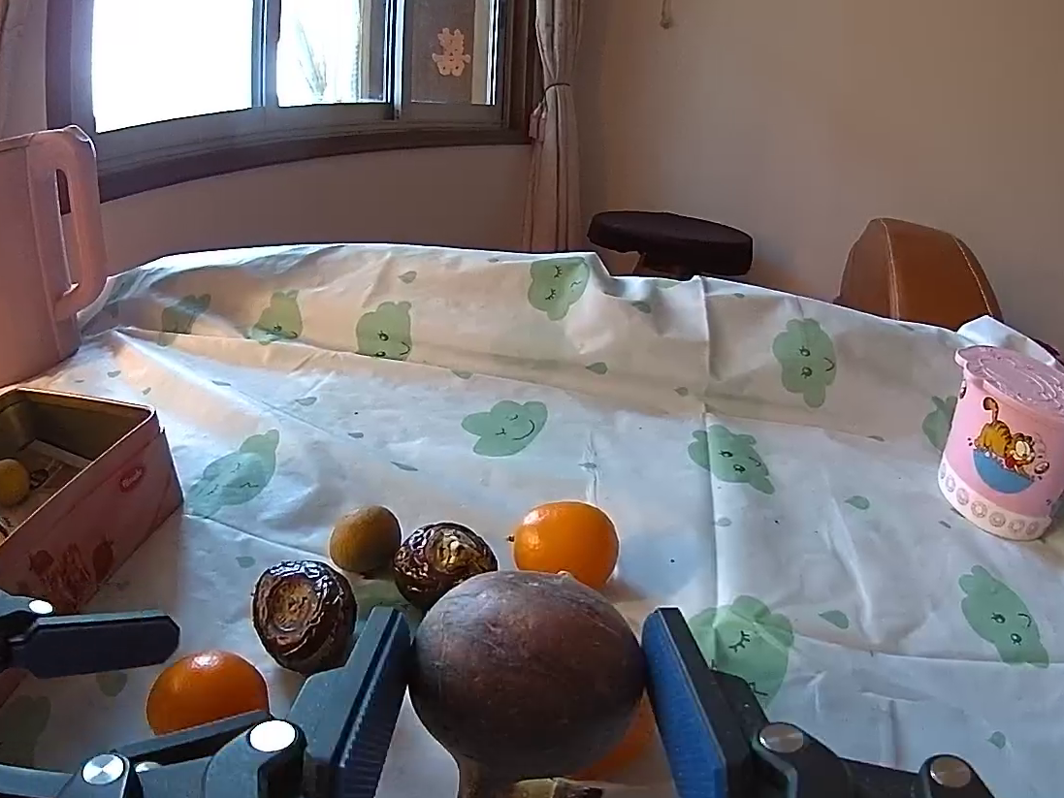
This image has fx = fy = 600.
Q: If you stood facing the lens, would the pink cup be on your right compared to the brown round fruit seen at (367, 535)?
A: No
Q: If the tangerine seen at (205, 688) were perfectly sharp in this shot, would any blur on the pink cup come from it being behind the focus or in front of the focus?
A: Behind the focus
Q: A hand reaching in from which edge of the photo is less likely to knock the tangerine seen at (205, 688), left or right?
A: Right
Q: Suppose the pink cup and the tangerine seen at (205, 688) were shifted, keeping their distances from the camera, so it looked straight through both. Which would be at the back, the tangerine seen at (205, 688) or the pink cup?
A: The pink cup
Q: To check whether a tray fits between them, you run a ruler from the tangerine seen at (205, 688) toward the pink cup. Which way in the picture does it point, right or left?
A: Right
